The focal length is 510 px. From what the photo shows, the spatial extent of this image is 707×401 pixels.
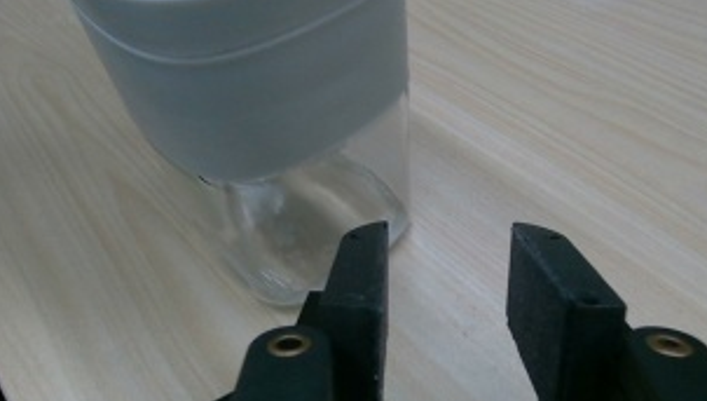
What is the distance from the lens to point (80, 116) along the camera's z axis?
0.263 m

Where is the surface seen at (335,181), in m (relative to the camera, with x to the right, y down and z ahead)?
(-0.007, -0.008, 0.219)

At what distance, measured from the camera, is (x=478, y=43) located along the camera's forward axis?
10.93 inches

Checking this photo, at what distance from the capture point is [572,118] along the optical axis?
233 millimetres

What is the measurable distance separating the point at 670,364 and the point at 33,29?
363 millimetres

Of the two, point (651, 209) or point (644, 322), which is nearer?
point (644, 322)

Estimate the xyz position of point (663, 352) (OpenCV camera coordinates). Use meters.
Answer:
(0.043, 0.021, 0.065)

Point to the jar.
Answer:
(263, 102)

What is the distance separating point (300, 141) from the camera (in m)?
0.126

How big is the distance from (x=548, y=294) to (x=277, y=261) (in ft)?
0.426

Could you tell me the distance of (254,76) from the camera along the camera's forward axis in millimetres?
110

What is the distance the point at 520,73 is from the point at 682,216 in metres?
0.108

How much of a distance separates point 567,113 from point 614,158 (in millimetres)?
34

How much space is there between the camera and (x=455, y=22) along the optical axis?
293 mm

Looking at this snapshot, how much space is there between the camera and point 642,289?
0.172 metres

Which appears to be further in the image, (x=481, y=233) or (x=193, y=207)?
(x=193, y=207)

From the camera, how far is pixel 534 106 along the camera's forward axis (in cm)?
24.0

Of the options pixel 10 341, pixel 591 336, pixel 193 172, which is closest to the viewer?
pixel 591 336
